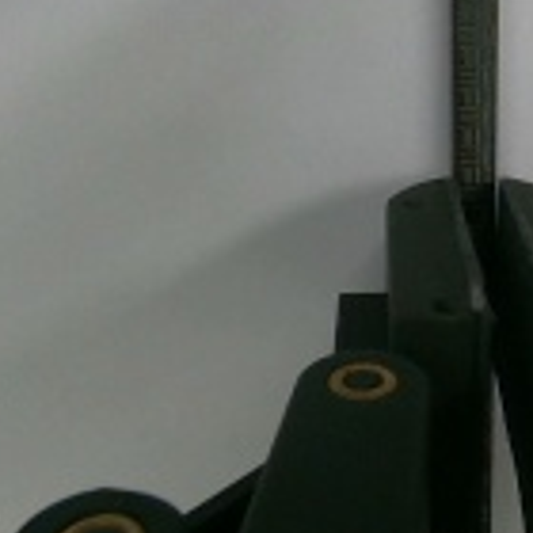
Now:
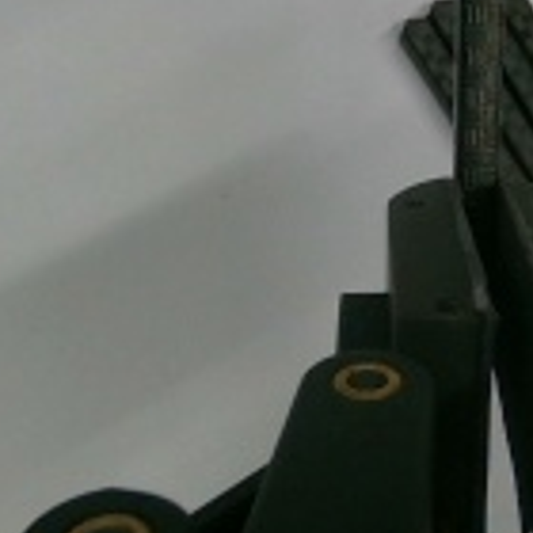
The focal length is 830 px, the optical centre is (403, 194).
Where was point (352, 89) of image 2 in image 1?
out of view
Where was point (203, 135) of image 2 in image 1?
out of view
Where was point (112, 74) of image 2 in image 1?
out of view
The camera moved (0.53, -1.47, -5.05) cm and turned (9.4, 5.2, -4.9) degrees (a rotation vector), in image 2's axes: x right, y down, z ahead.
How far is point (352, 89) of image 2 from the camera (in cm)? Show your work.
Match in image 1: out of view, so can't triangulate
Depth by eye ≈ 16.1 cm
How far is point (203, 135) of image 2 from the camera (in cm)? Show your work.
Match in image 1: out of view, so can't triangulate
Depth by eye ≈ 15.7 cm
